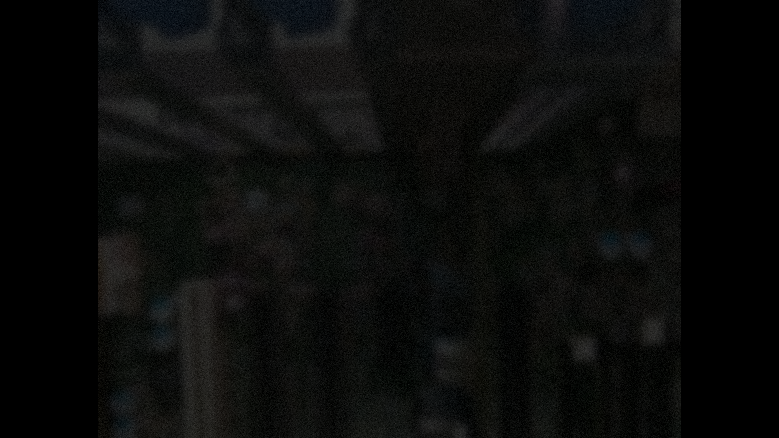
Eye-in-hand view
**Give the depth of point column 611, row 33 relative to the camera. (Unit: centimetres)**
9 cm.

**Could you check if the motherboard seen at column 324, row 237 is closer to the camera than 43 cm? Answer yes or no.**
Yes.

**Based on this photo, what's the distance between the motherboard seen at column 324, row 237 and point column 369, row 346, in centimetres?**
4 cm.

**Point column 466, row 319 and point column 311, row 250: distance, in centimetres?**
8 cm.

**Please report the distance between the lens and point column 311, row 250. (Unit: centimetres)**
20 cm.

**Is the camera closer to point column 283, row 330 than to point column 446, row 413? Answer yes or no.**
No.

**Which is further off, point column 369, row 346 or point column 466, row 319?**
Point column 369, row 346.

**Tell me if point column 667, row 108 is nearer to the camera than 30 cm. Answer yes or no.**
Yes.

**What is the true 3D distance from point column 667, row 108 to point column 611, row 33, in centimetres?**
10 cm.

